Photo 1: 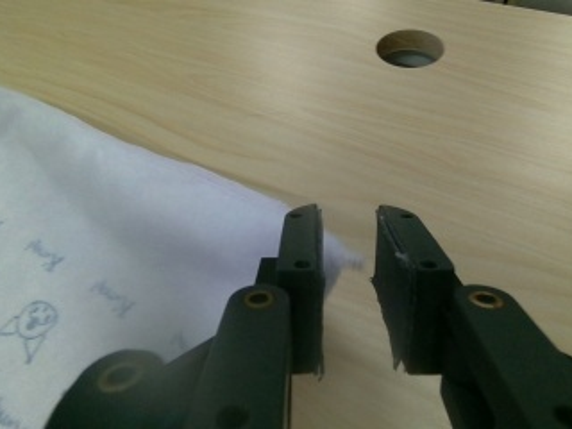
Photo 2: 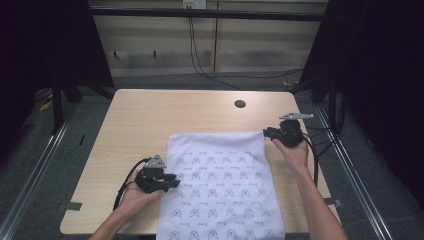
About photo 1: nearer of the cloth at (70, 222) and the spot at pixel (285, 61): The cloth at (70, 222)
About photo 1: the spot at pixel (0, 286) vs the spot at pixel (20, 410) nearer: The spot at pixel (20, 410)
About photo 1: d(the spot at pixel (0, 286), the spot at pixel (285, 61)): 23cm
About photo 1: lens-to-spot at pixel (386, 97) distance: 25cm
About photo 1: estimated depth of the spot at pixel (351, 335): 17cm
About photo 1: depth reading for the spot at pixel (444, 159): 22cm
